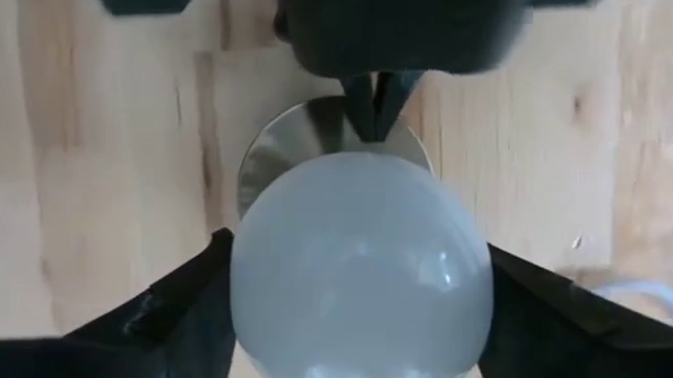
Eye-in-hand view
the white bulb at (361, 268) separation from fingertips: 1.1 inches.
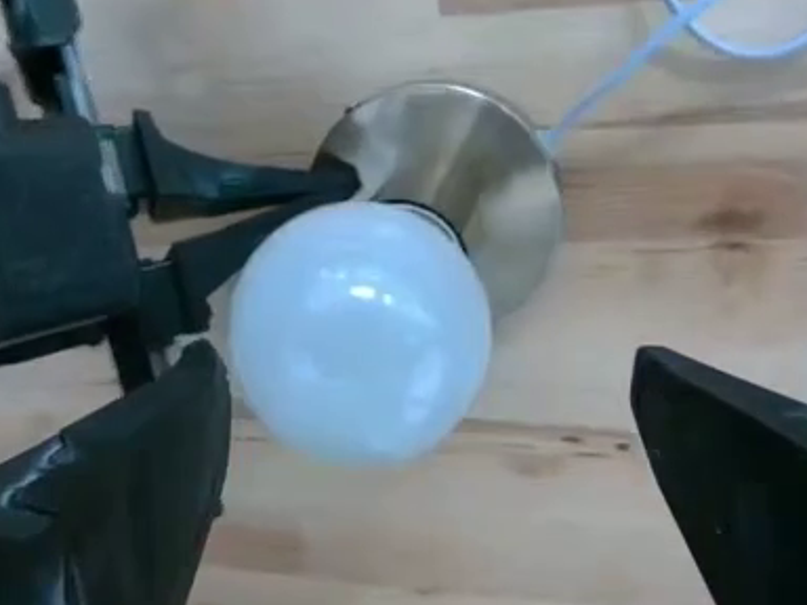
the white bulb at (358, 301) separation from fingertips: 1.3 inches.
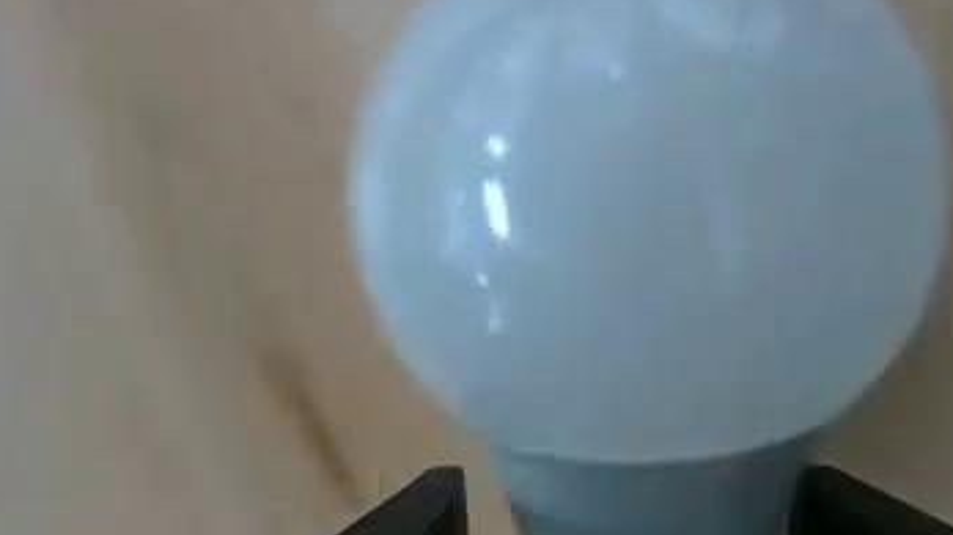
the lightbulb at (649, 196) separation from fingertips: 1.7 inches.
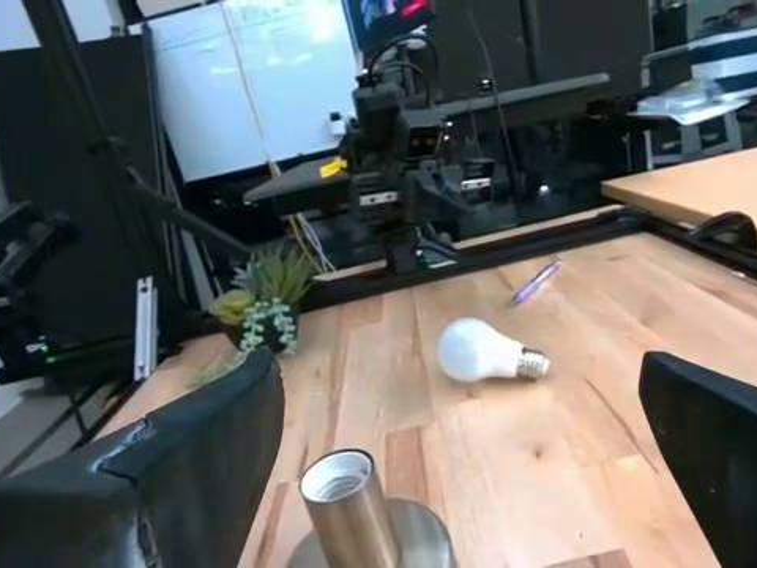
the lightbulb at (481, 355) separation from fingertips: 14.0 inches.
